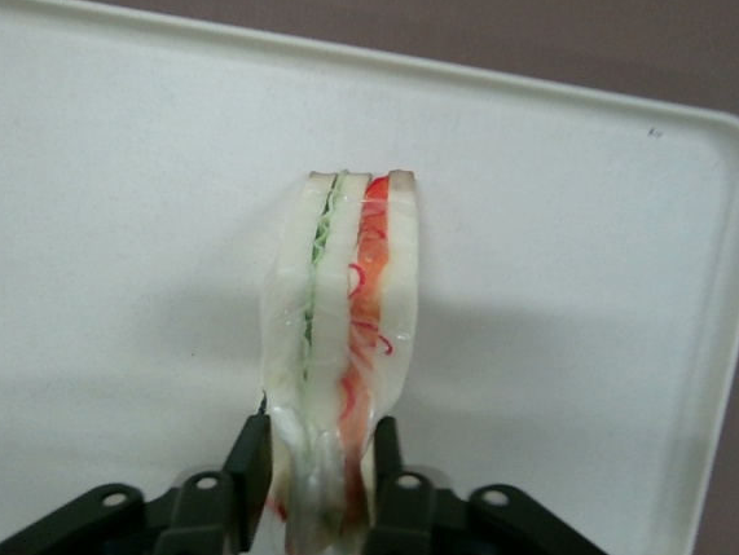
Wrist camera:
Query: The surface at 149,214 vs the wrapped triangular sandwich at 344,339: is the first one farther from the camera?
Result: yes
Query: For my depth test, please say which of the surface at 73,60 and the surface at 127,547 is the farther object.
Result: the surface at 73,60
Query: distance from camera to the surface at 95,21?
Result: 20.2 cm
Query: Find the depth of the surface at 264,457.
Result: 14.6 cm
